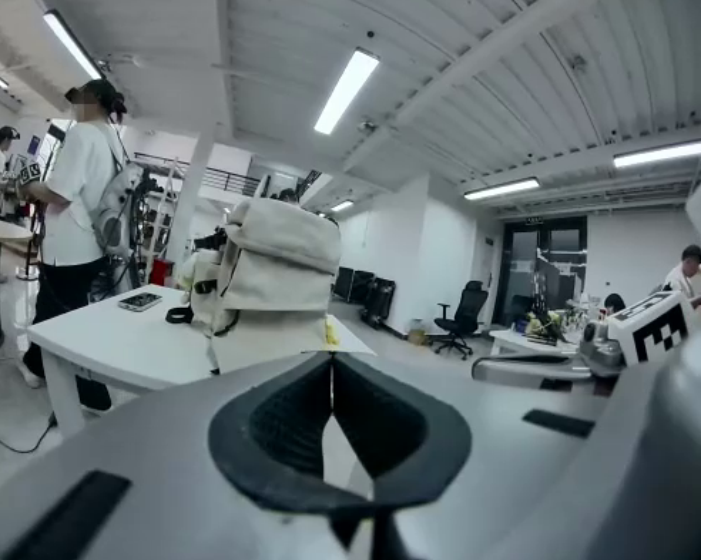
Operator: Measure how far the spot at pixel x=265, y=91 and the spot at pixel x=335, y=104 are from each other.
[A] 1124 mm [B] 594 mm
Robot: A
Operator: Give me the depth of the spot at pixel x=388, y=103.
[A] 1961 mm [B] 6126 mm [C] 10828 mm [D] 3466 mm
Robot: A
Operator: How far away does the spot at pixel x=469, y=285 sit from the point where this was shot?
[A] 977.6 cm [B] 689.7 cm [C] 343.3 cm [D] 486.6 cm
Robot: C
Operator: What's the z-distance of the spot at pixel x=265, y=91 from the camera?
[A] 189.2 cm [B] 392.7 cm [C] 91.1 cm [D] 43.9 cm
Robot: A
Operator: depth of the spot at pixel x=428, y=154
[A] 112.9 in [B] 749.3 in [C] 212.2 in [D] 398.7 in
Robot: A
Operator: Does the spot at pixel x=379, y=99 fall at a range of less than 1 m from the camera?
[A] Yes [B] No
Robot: B
